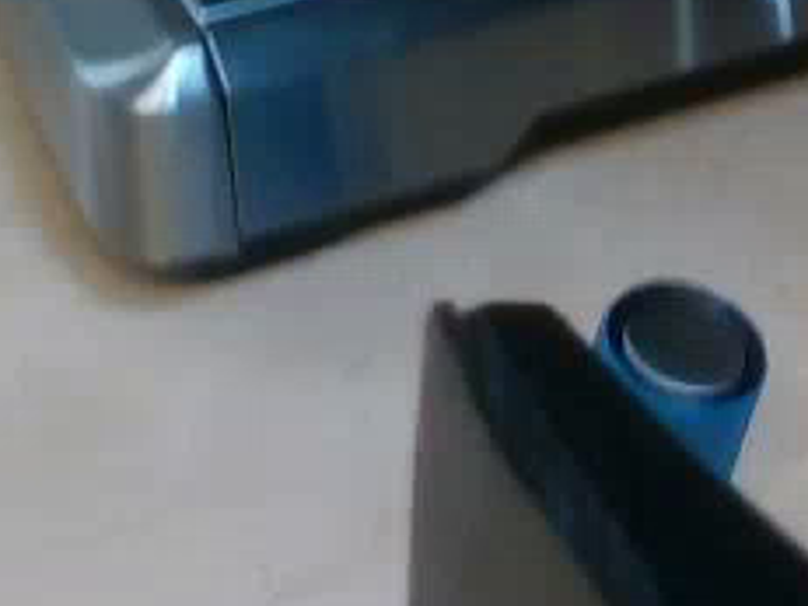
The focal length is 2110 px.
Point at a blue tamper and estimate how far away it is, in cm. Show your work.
Location: (687, 362)
Edge pixels: (626, 290), (749, 414)
Apparent size = sqrt((749 - 626)^2 + (414 - 290)^2) = 175 px
Physical size ≈ 2.6 cm
Depth = focal length * physical size / apparent size = 2110 * 2.6 / 175 = 31.3 cm
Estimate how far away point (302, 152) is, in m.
0.397
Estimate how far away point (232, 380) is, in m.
0.402
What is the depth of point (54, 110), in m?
0.408
